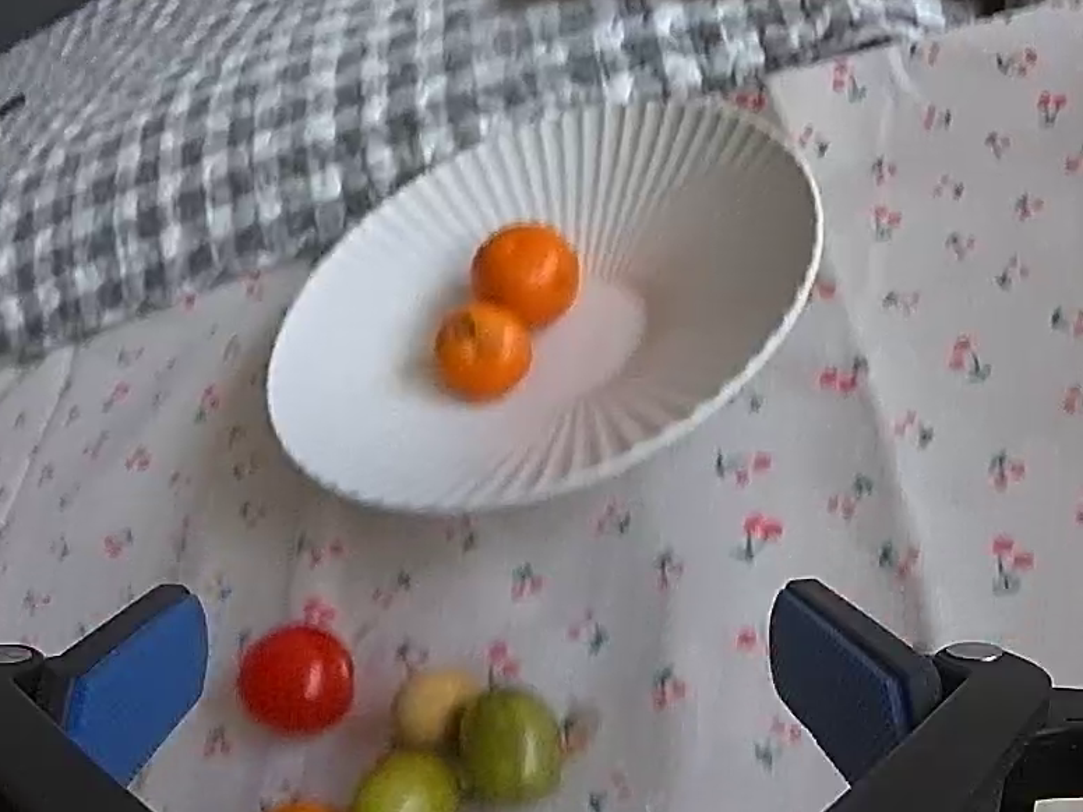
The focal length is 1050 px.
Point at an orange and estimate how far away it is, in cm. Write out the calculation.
Pixel: (484, 349)
Edges: (434, 350), (531, 350)
Span in pixels = 531 - 434 = 97 px
Physical span ≈ 3.6 cm
Depth = focal length × physical span / span in pixels = 1050 × 3.6 / 97 = 39.0 cm
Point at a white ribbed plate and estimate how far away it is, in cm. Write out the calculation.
Pixel: (685, 211)
Edges: (286, 449), (806, 169)
Span in pixels = √((806 - 286)² + (449 - 169)²) = 591 px
Physical span ≈ 21.3 cm
Depth = focal length × physical span / span in pixels = 1050 × 21.3 / 591 = 37.8 cm
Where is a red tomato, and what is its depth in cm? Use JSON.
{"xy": [297, 677], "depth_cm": 31.1}
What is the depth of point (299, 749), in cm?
31.8
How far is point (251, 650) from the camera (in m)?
0.32
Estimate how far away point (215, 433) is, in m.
0.46
